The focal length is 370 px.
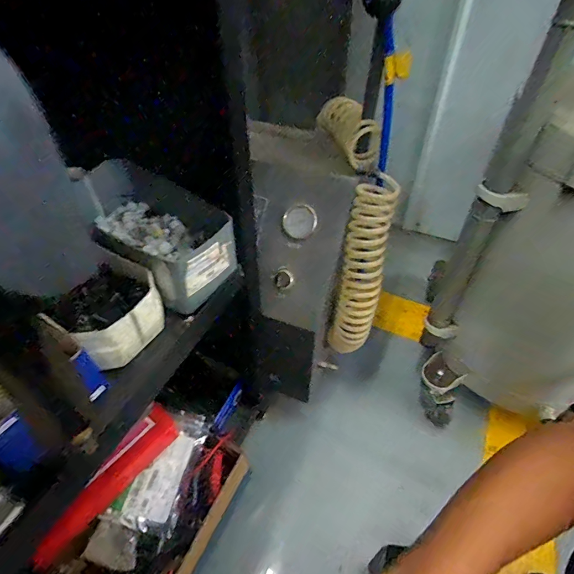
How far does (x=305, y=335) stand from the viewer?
28.09 inches

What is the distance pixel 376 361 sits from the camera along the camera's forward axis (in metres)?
0.84

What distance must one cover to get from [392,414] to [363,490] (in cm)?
16.6

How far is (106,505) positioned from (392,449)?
0.54 m

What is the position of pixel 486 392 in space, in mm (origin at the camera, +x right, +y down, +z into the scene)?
(425, 224, 789)

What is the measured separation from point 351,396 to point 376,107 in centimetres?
57.3

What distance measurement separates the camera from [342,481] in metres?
0.74

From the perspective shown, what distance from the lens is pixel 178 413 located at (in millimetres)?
644

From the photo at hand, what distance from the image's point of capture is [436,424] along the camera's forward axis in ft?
2.65

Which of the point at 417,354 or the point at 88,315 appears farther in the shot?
the point at 417,354

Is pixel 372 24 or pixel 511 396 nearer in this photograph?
pixel 372 24

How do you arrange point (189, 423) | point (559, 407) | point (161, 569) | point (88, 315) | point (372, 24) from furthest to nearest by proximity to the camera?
point (559, 407) → point (189, 423) → point (161, 569) → point (372, 24) → point (88, 315)

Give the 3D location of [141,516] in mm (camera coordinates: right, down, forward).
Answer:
(-220, 347, 562)

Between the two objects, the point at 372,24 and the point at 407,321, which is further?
the point at 407,321

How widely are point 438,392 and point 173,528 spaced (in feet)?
1.88

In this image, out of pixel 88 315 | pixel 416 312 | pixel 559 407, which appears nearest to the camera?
pixel 88 315

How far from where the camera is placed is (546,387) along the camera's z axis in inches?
28.71

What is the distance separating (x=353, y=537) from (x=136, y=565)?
0.38 metres

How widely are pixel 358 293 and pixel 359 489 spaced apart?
0.40 meters

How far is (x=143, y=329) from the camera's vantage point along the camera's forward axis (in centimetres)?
39.7

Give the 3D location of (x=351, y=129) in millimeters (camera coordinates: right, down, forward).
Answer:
(99, -243, 571)

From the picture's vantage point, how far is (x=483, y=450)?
77.9cm

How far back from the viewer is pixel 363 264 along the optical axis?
0.62 meters
